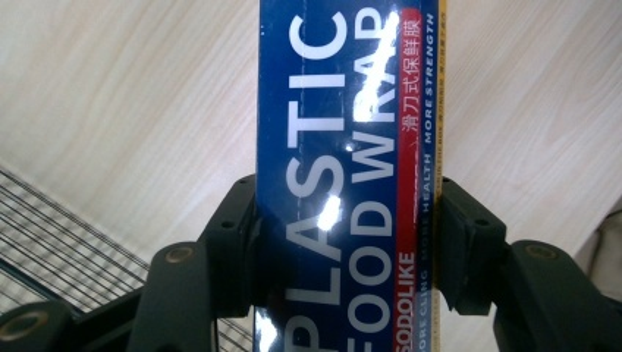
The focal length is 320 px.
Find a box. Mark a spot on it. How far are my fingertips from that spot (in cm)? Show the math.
Where the fingertips would meet: pixel (338, 197), depth ≈ 11.4 cm
Box: pixel (352, 53), depth ≈ 7.8 cm
Ahead = object depth - fingertip depth = 7.8 - 11.4 = -3.6 cm
Right of the fingertips ≈ 0.1 cm
Down from the fingertips ≈ -3.7 cm
Distance = √(ahead² + right² + down²) = √((-3.6)² + 0.1² + (-3.7)²) = 5.2 cm
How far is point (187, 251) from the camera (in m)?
0.07
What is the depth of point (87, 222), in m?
0.24
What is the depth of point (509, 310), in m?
0.07
